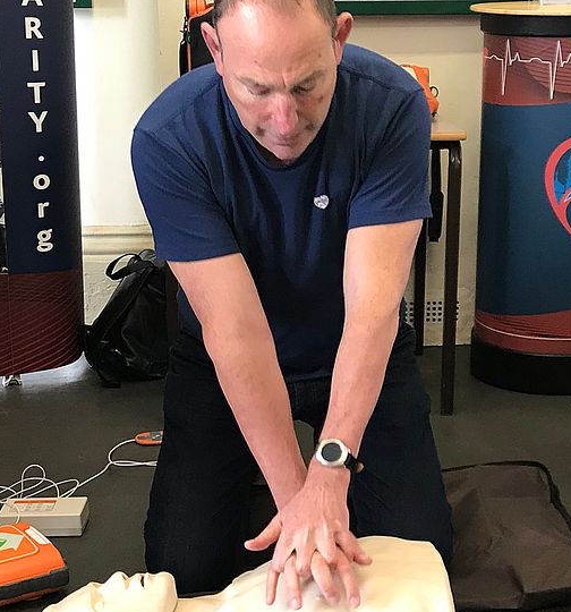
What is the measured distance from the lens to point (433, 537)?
6.61 ft

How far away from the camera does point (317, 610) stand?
1.60m

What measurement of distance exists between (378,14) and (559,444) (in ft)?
4.13

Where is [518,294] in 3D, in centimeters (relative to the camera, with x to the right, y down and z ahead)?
(59, -3, 310)

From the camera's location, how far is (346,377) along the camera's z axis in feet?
5.71

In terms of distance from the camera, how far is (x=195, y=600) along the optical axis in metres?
1.73

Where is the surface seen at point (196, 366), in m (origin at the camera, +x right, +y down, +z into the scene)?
(-0.16, 0.11, 2.13)

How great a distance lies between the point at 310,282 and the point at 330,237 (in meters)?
0.09

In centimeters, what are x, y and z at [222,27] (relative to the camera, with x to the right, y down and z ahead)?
(-8, -35, 154)

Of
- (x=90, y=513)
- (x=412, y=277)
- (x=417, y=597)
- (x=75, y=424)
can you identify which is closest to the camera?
(x=417, y=597)

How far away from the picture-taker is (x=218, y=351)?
1749mm

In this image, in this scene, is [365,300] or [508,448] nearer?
[365,300]

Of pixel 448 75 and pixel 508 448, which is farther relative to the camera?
pixel 448 75

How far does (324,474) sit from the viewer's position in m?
1.65

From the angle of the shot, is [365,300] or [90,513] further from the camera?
[90,513]

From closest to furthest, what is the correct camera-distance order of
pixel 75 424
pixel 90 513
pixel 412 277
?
pixel 90 513, pixel 75 424, pixel 412 277

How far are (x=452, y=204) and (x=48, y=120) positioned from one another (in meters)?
0.99

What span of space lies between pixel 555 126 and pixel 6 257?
4.51ft

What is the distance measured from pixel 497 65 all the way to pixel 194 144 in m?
1.45

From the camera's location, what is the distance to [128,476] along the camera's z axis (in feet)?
8.57

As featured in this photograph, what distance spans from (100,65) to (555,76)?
1.26 meters

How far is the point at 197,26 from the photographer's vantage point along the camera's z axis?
114 inches

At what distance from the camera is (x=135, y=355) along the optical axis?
3198 millimetres
